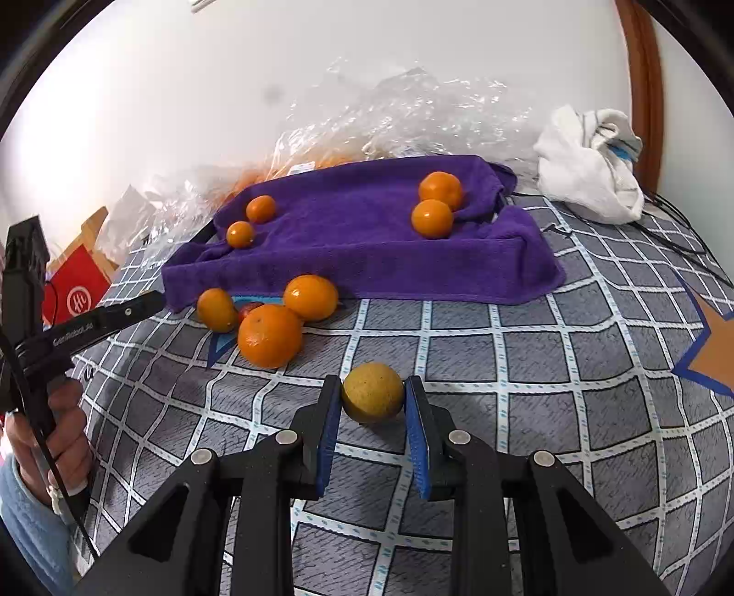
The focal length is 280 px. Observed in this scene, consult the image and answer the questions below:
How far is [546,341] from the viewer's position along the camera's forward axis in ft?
0.453

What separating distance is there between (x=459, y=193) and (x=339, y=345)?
17.4 cm

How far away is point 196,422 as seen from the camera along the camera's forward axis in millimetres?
144

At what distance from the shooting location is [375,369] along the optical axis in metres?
0.113

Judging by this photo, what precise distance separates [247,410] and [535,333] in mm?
173

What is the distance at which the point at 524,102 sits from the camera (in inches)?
12.01

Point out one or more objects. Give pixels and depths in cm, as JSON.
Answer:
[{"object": "bedspread", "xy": [528, 367], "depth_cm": 13.1}]

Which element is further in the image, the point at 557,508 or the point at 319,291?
the point at 319,291

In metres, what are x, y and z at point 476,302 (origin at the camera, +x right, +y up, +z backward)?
(0.067, 0.006, -0.173)

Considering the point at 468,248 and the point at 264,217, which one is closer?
the point at 468,248

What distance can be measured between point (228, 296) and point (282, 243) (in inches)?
3.81

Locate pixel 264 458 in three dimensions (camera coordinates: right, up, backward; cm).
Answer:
(-3.0, -4.1, -6.7)

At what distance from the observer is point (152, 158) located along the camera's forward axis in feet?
1.603

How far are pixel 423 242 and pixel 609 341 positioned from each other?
13.2cm

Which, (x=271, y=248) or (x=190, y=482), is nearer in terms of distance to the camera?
(x=190, y=482)

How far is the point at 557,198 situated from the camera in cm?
22.7

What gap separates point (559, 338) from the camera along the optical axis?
0.138 metres

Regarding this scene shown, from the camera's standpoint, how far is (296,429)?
84mm
